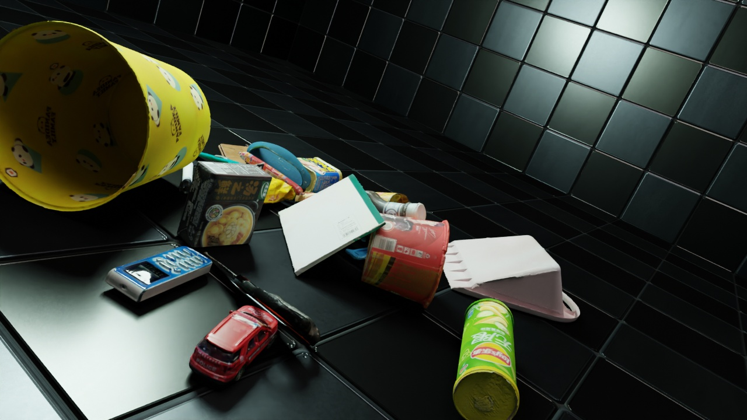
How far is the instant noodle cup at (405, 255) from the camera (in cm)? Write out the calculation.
Endpoints: (444, 220), (426, 307)
Physical size ≈ 13.7 cm
Size in pixels = √((444 - 426)² + (307 - 220)²) = 89 px
Focal length ≈ 540 px
Depth = focal length · physical size / size in pixels = 540 · 13.7 / 89 = 83.1 cm
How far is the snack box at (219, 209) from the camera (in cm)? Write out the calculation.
Endpoints: (178, 236), (270, 176)
Physical size ≈ 15.8 cm
Size in pixels = √((270 - 178)² + (236 - 176)²) = 110 px
Depth = focal length · physical size / size in pixels = 540 · 15.8 / 110 = 77.6 cm
